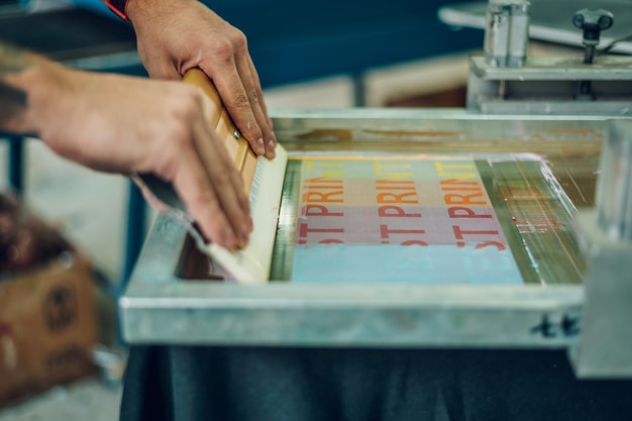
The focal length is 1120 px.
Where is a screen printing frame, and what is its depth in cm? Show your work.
Pixel: (361, 303)
Opposite edges: (123, 315), (604, 137)
Size in pixels = √((604 - 123)² + (315 - 137)²) = 513 px
True size ≈ 45.3 cm
Depth = focal length × true size / size in pixels = 1120 × 45.3 / 513 = 98.9 cm
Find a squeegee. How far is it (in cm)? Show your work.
Pixel: (255, 188)
Opposite edges: (201, 71), (253, 281)
Size in pixels = √((253 - 201)² + (281 - 71)²) = 216 px
True size ≈ 23.3 cm
Depth = focal length × true size / size in pixels = 1120 × 23.3 / 216 = 120.8 cm
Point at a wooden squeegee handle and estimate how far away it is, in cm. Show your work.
Pixel: (225, 127)
Opposite edges: (194, 69), (252, 181)
Size in pixels = √((252 - 194)² + (181 - 69)²) = 126 px
True size ≈ 14.2 cm
Depth = focal length × true size / size in pixels = 1120 × 14.2 / 126 = 126.2 cm
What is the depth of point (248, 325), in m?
0.990
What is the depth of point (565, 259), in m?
1.119
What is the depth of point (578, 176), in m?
1.297
